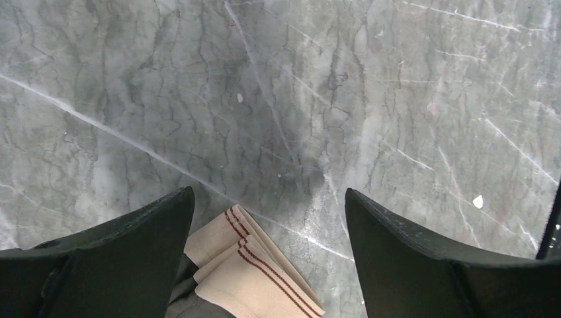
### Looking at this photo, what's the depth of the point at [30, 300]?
6 centimeters

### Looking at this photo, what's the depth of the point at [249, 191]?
16 centimeters

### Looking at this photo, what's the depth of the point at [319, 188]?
17 centimeters

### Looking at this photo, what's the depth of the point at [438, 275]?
6 centimeters

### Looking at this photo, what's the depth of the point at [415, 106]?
18 centimeters

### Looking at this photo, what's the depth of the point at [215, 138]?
15 centimeters

